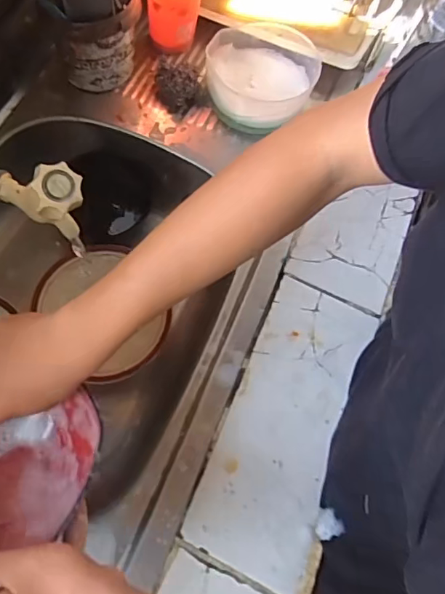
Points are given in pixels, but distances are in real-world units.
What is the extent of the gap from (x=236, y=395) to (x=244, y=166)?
287 millimetres

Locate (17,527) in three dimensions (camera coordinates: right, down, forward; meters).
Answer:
(-0.169, 0.184, 0.415)

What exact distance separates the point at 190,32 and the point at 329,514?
62.3 cm

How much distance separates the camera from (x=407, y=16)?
0.765 meters

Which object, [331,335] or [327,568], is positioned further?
[331,335]

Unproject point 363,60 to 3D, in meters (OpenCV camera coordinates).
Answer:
(0.200, -0.343, 0.708)

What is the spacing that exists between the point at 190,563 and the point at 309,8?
714 millimetres

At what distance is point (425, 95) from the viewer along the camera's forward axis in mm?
282

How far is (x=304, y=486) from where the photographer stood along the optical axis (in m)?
0.543

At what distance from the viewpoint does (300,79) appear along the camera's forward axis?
0.683 metres

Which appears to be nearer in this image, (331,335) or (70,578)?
(70,578)

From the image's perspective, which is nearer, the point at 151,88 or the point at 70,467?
the point at 70,467

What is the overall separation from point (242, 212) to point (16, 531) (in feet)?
1.027

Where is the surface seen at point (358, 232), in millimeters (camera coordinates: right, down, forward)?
(162, -84, 631)

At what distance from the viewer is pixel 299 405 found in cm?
56.6

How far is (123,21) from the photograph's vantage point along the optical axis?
57.2 cm

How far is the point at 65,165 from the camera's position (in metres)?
0.425

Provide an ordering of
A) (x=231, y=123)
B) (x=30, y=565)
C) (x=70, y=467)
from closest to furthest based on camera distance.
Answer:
(x=30, y=565) → (x=70, y=467) → (x=231, y=123)

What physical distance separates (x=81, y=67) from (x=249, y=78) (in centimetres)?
23.7

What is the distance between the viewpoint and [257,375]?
1.855ft

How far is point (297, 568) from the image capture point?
52.2 centimetres

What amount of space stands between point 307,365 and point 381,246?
177 mm

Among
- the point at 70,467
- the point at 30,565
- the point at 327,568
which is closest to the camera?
the point at 30,565
